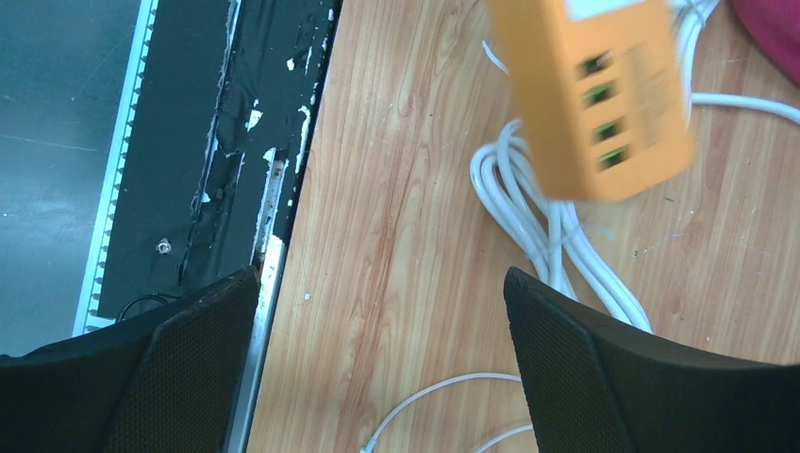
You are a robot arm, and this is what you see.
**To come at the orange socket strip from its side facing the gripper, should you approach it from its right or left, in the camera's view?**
left

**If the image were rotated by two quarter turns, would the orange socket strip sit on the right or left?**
left

